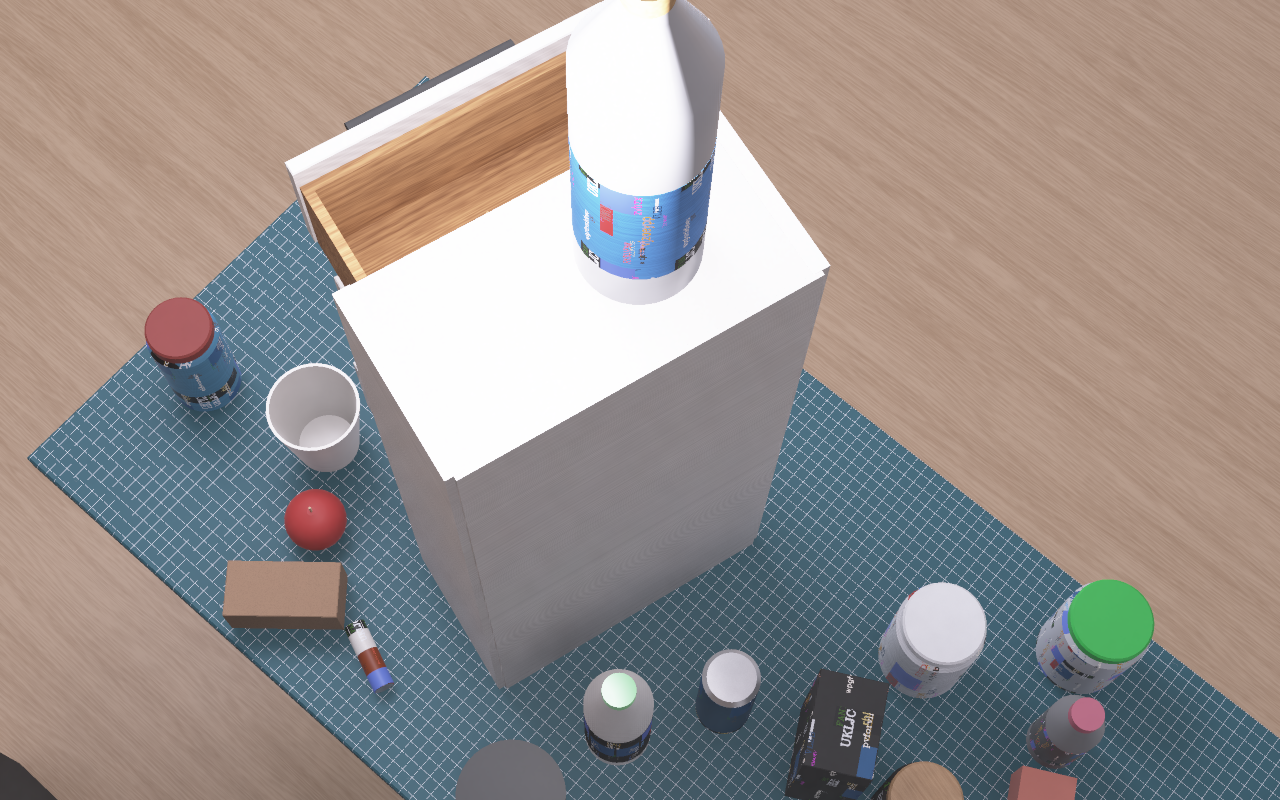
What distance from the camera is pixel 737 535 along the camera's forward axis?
1.72 metres

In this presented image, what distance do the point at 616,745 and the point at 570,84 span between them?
788 millimetres

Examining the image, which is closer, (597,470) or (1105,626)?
(597,470)

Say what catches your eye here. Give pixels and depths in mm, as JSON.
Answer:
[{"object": "battery", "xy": [369, 656], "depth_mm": 1719}, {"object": "jar", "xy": [932, 640], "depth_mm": 1615}]

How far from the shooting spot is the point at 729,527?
5.486ft

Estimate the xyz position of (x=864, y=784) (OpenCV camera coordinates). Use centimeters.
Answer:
(19.5, 33.4, 155.8)

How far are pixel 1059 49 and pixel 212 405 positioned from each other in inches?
60.49

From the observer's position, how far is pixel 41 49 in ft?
8.96

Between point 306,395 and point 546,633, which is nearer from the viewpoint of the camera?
point 546,633

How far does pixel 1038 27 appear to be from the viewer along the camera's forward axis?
9.105ft

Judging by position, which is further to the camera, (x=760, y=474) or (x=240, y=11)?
(x=240, y=11)

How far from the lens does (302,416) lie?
1804mm

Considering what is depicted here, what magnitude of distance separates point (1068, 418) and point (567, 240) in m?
1.49

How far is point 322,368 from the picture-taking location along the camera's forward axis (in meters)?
1.74

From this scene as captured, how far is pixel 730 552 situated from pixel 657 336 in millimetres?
619

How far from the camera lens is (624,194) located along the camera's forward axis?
104.7cm

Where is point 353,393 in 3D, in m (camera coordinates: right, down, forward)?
(-0.277, -0.006, 1.738)

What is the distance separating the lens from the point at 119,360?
254.8 centimetres
